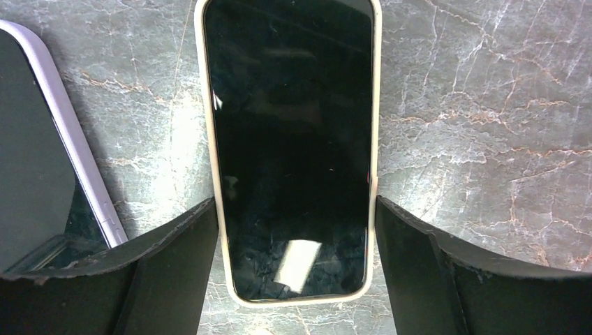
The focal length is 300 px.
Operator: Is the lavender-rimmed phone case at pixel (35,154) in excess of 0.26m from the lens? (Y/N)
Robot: N
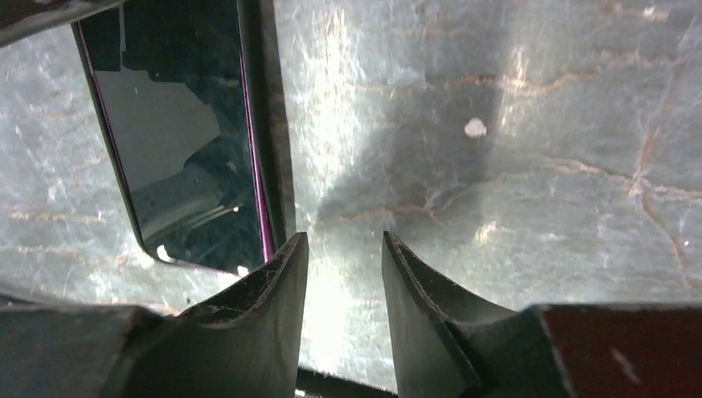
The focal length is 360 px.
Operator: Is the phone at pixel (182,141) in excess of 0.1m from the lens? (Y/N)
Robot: Y
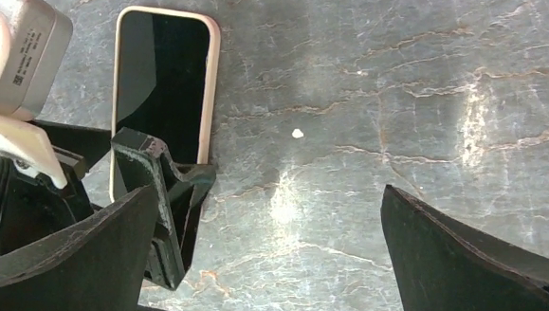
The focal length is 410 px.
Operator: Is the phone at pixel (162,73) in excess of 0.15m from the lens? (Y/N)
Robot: Y
